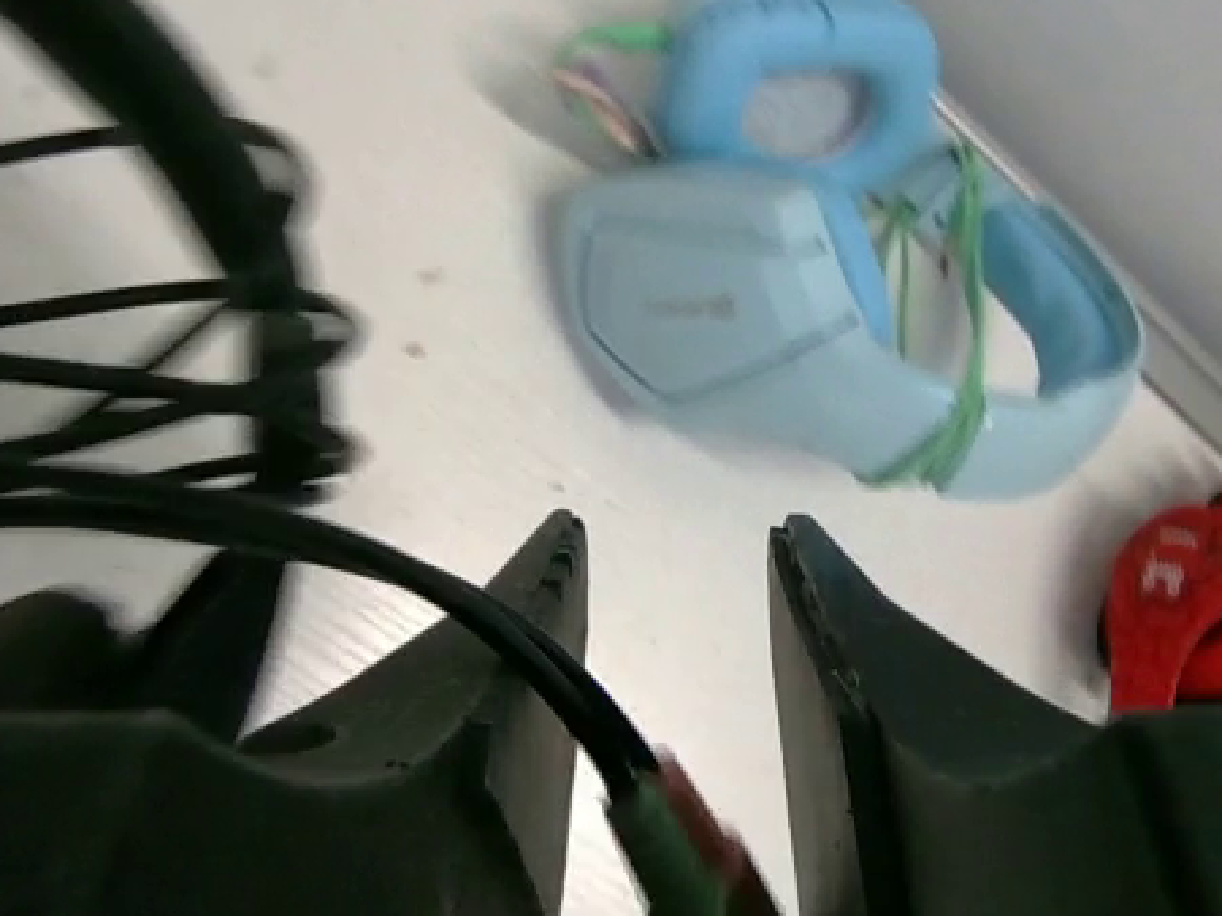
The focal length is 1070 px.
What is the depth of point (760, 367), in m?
0.328
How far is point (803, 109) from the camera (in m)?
0.391
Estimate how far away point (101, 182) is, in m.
0.331
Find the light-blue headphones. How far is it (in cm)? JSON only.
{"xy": [716, 264], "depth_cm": 32.8}
